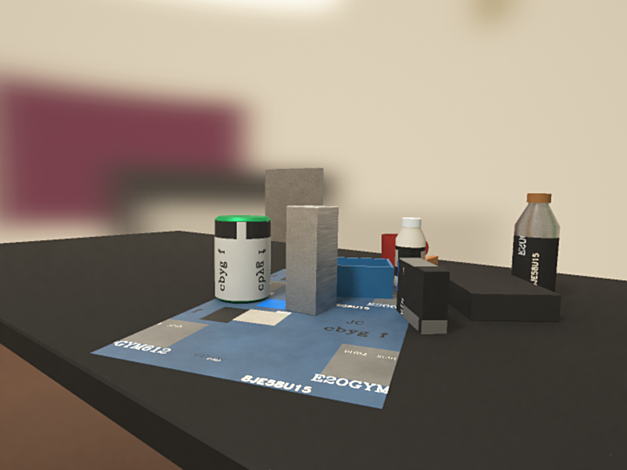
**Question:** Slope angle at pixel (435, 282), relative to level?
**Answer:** 90 deg.

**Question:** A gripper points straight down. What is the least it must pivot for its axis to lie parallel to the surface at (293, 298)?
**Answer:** 0 deg.

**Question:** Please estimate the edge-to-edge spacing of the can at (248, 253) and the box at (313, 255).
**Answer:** 4.6cm.

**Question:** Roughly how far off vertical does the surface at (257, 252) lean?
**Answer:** 0 deg.

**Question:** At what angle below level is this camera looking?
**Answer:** 6 deg.

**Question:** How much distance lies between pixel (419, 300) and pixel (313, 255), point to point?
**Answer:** 12.5cm.

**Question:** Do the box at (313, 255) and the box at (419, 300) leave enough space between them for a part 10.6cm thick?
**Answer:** Nope.

